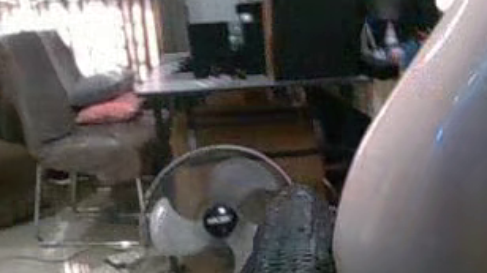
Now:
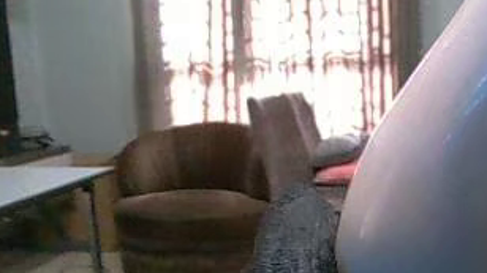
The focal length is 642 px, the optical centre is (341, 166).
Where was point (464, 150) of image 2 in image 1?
moved
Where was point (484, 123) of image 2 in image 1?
moved
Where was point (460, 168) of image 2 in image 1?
moved
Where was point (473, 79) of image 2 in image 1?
moved
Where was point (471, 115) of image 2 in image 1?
moved
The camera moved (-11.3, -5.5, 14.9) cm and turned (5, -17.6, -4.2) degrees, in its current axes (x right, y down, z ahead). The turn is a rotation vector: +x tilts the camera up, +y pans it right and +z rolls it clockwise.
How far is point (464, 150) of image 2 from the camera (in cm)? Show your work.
In image 1: it moved, so can't triangulate
Depth ≈ 7.0 cm
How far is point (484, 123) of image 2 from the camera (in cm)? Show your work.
In image 1: it moved, so can't triangulate
Depth ≈ 7.0 cm
